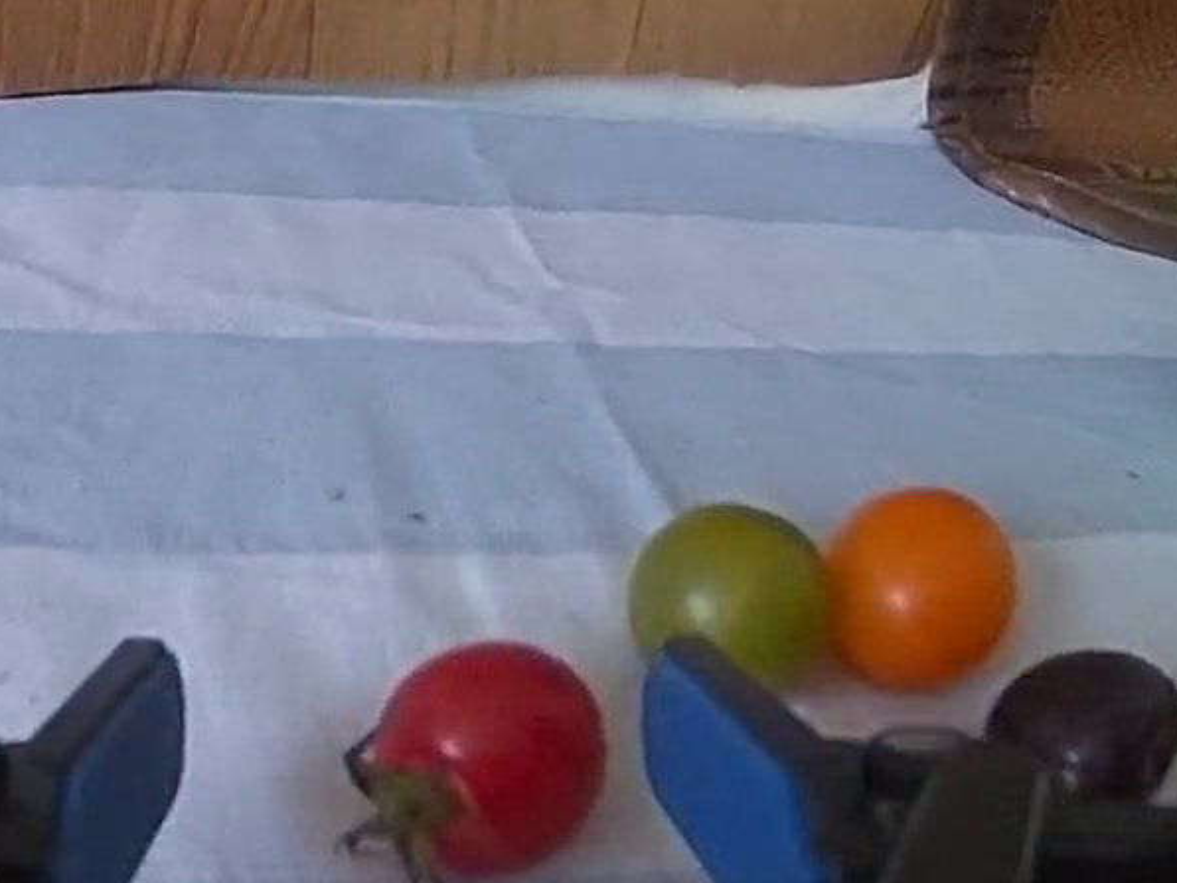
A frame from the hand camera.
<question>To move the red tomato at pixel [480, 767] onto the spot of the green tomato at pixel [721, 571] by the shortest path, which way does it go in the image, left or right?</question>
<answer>right</answer>
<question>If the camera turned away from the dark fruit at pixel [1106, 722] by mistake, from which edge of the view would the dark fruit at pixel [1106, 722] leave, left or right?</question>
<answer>right</answer>
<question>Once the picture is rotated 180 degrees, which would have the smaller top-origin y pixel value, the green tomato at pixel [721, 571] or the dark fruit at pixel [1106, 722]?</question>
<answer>the dark fruit</answer>
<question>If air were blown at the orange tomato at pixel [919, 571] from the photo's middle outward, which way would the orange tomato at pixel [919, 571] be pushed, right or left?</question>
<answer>right</answer>
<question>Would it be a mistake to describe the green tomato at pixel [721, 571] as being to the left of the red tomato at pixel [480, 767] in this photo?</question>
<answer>yes</answer>
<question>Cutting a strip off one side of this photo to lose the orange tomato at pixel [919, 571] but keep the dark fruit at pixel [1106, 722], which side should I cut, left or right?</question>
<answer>left</answer>
